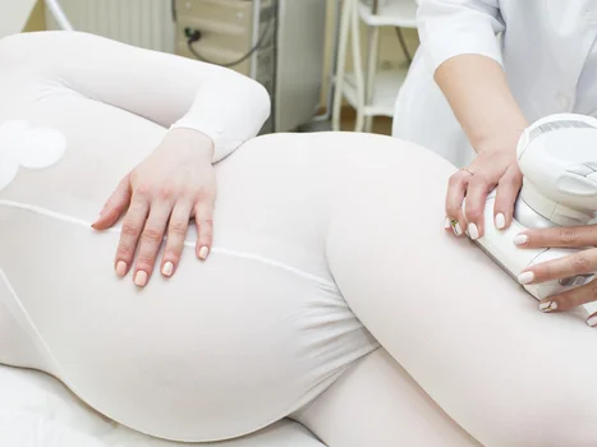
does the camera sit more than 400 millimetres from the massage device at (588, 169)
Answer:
Yes
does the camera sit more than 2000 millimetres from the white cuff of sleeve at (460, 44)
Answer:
No
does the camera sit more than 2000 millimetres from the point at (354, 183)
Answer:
No
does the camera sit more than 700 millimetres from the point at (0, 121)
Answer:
Yes
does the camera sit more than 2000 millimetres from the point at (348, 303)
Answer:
No
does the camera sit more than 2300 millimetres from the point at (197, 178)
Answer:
No
